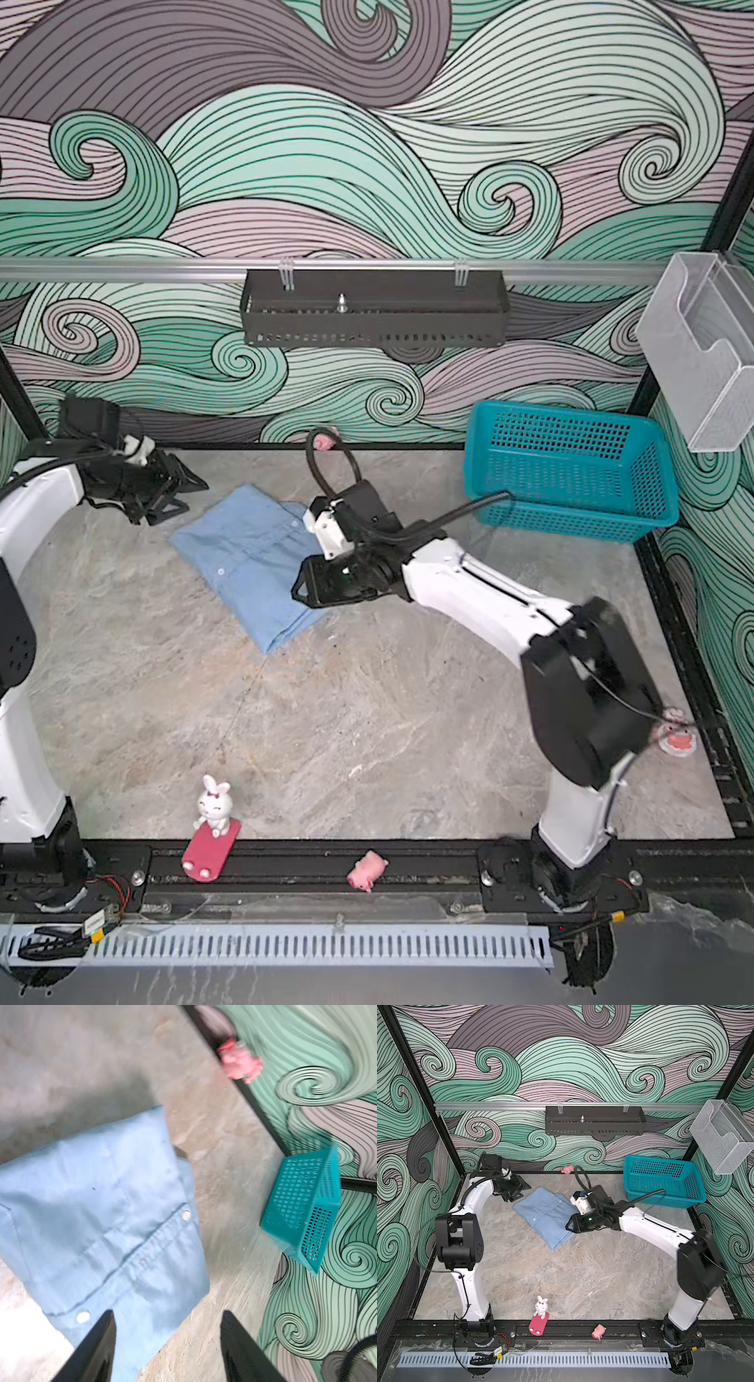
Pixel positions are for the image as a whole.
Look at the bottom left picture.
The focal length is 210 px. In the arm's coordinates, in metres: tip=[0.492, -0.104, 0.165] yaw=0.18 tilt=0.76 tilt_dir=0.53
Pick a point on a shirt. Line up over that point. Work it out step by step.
Shirt: pixel (92, 1214)
Going straight down, the gripper lands at: (69, 1236)
Gap right in the picture ≈ 0.024 m
Gap up in the picture ≈ 0.012 m
Picture right, in the arm's axes = (cos(yaw), sin(yaw)) = (cos(0.18), sin(0.18)) = (0.984, 0.179)
Picture up, in the arm's axes = (-sin(yaw), cos(yaw)) = (-0.179, 0.984)
Move = gap right × picture right + gap up × picture up = 0.024 × (0.984, 0.179) + 0.012 × (-0.179, 0.984) = (0.021, 0.016) m
New position = tip + move = (0.492, -0.104) + (0.021, 0.016) = (0.513, -0.088) m
Length of the move = √(0.021² + 0.016²) = 0.026 m
Lined up before the move (within 0.02 m)? 0.026 ≥ 0.02, so no
